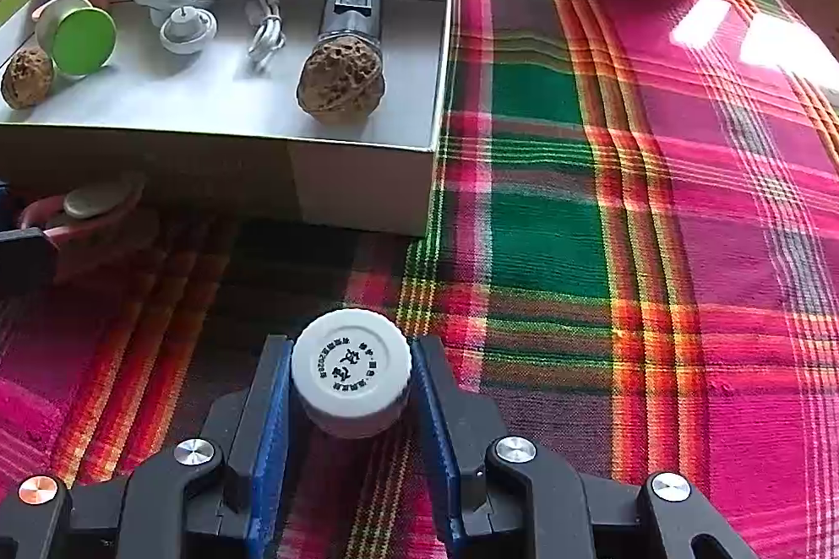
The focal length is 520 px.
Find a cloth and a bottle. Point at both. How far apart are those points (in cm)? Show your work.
Cloth: pixel (688, 330), depth ≈ 12.6 cm
Bottle: pixel (351, 381), depth ≈ 10.7 cm
Offset across the image ≈ 9.9 cm
Depth offset = 12.6 - 10.7 = 1.9 cm
Total distance = sqrt(offset across the image^2 + depth offset^2) = sqrt(9.9^2 + 1.9^2) = 10.1 cm
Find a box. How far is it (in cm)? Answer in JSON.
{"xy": [181, 162], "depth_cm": 14.5}
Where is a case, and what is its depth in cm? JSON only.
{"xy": [89, 213], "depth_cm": 13.9}
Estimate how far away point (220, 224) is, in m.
0.161
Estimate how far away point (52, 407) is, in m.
0.124
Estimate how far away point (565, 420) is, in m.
0.116
